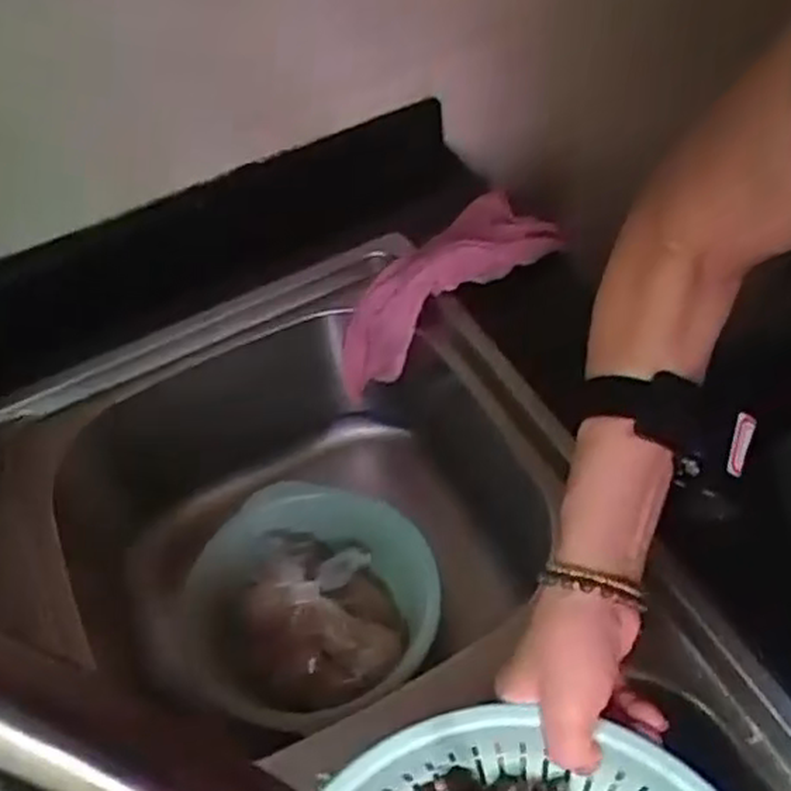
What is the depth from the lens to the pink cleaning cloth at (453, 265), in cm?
70.0
